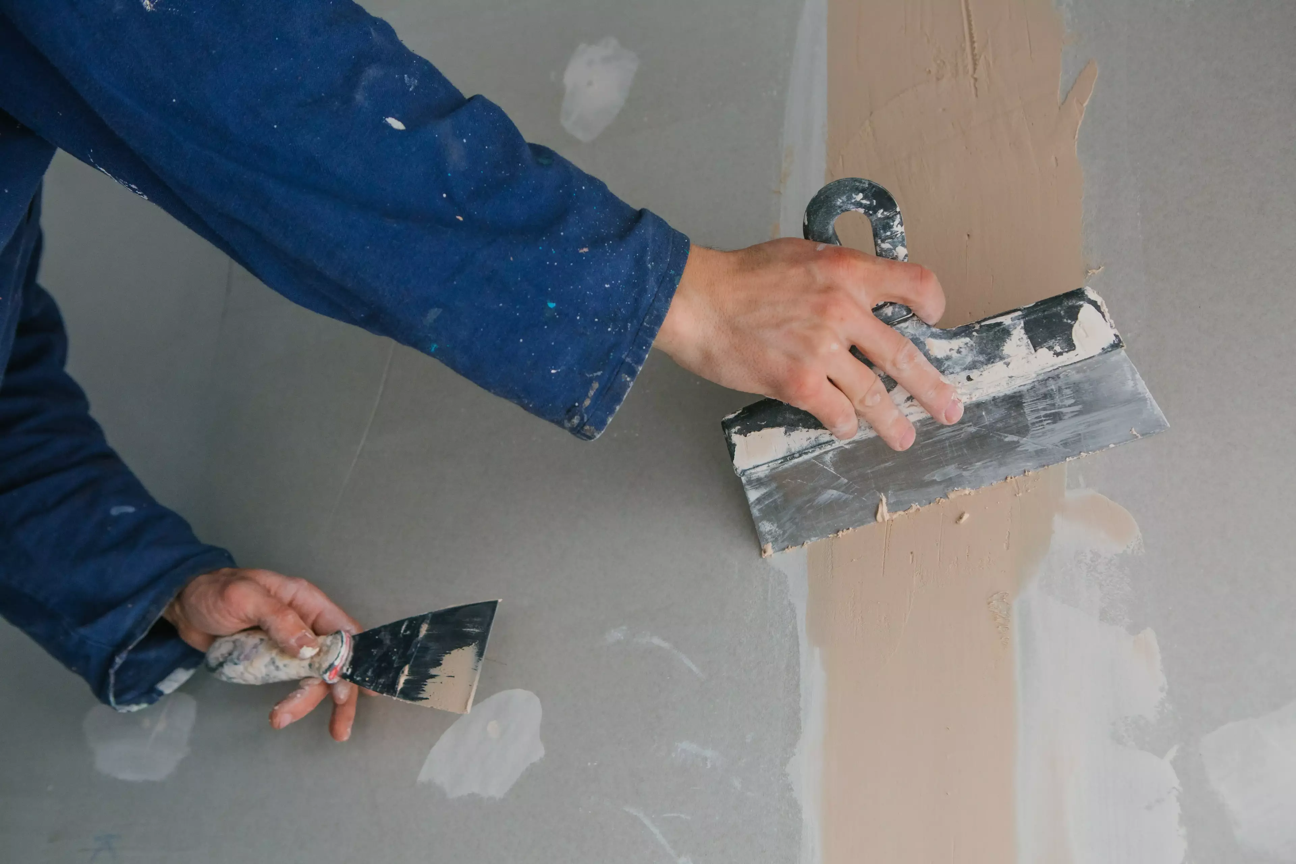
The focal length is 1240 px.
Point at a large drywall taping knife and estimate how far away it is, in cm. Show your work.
Position in the image: (996, 380)
Edges: (735, 469), (1124, 345)
Size in pixels = sqrt((1124 - 735)^2 + (469 - 345)^2) = 408 px
Physical size ≈ 23.5 cm
Distance = focal length * physical size / size in pixels = 1240 * 23.5 / 408 = 71.4 cm
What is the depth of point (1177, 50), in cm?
77.6
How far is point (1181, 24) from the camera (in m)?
0.781
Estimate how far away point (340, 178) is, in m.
0.614
